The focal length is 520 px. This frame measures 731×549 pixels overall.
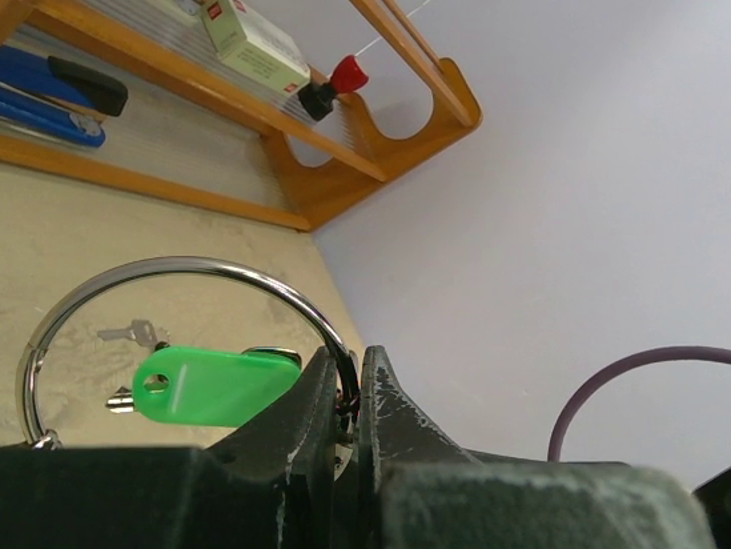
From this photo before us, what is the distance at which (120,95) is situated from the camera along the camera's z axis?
462 mm

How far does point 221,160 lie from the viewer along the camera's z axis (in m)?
0.688

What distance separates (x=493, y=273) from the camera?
28.54 inches

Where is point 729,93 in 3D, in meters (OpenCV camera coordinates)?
(0.449, -0.223, 0.617)

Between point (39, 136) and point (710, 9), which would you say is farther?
point (710, 9)

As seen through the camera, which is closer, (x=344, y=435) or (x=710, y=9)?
(x=344, y=435)

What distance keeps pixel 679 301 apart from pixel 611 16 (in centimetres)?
38.3

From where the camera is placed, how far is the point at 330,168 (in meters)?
0.747

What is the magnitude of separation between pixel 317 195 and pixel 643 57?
1.550ft

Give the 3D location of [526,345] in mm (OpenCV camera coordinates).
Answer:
(223, 98, 708)

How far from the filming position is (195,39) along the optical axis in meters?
0.436

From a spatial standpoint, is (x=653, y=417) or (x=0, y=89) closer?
(x=0, y=89)

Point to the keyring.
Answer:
(204, 263)

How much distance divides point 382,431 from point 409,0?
2.631ft

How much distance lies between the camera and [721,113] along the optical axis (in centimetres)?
62.0

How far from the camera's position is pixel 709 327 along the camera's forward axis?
0.627 meters

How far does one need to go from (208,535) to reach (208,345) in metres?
0.492

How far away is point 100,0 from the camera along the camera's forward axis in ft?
1.139
